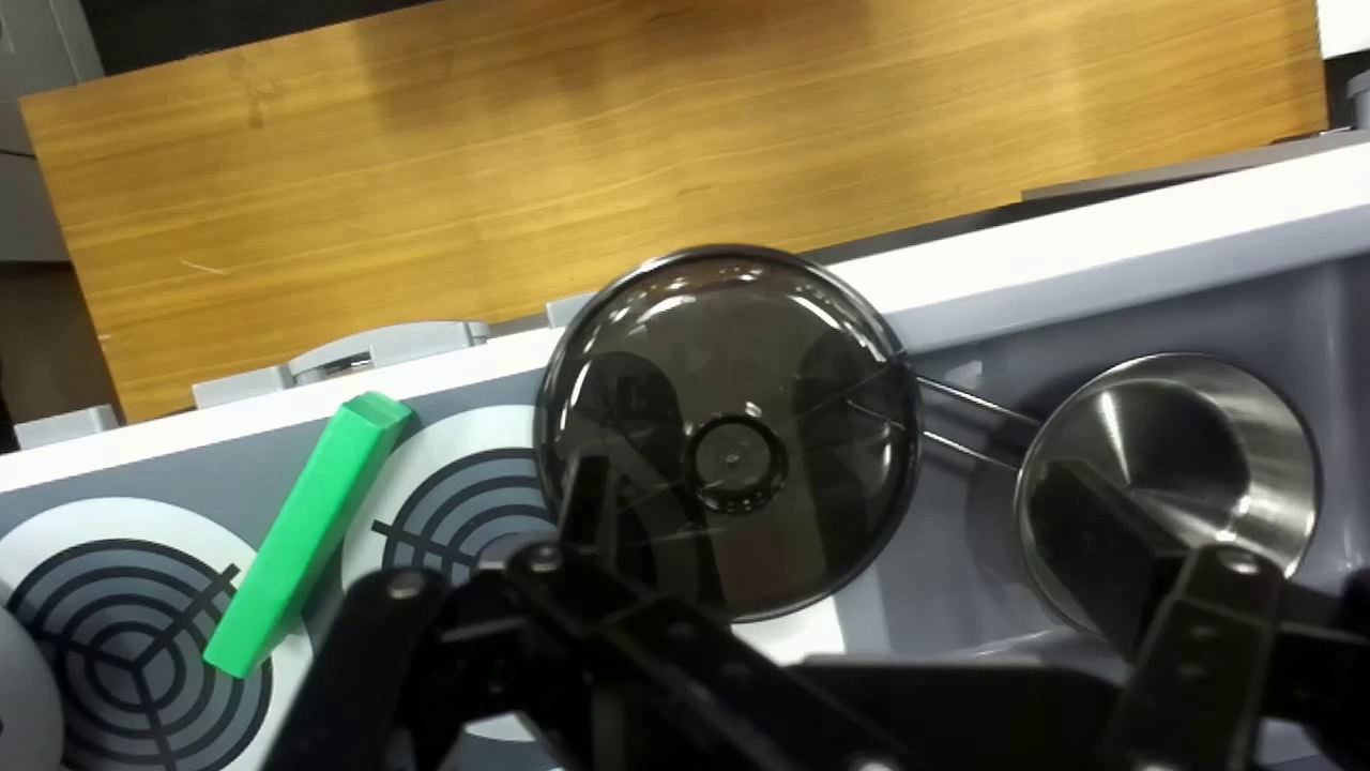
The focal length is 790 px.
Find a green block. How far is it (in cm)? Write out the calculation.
Pixel: (305, 537)
Opposite edges: (228, 674), (383, 395)
Size in pixels = √((383 - 228)² + (674 - 395)²) = 319 px
True size ≈ 9.5 cm
Depth = focal length × true size / size in pixels = 790 × 9.5 / 319 = 23.5 cm
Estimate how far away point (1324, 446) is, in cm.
33.5
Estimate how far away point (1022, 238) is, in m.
0.248
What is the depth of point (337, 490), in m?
0.228
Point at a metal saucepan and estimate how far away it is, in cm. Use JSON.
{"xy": [1263, 449], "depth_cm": 32.0}
